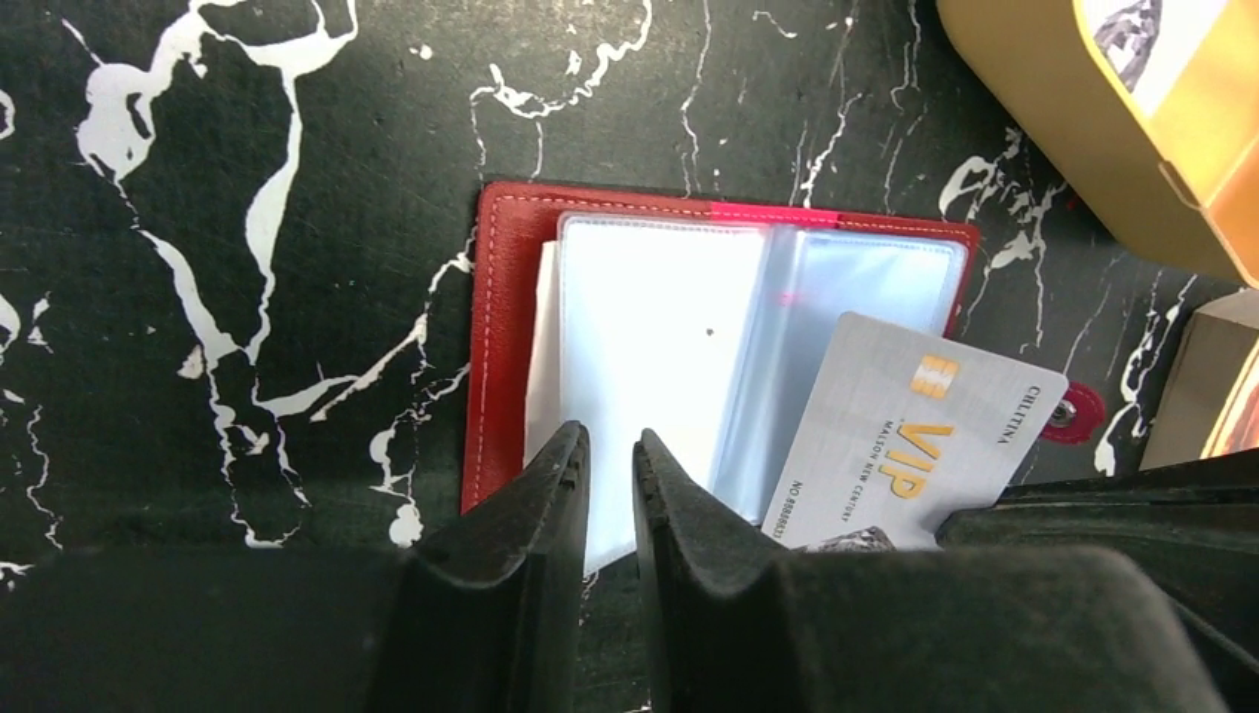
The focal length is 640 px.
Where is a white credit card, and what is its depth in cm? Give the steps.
Location: (928, 412)
Opposite edges: (804, 416), (1002, 488)
Apparent span = √((1002 − 804)² + (488 − 416)²) = 211 px
Real span ≈ 5.3 cm
Distance from the camera = focal length × real span ÷ apparent span = 640 × 5.3 ÷ 211 = 16.1 cm
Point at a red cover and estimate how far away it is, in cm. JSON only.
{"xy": [521, 207], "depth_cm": 14.8}
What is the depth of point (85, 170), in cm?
11.8
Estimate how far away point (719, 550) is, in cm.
7.8
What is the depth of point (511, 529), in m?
0.086
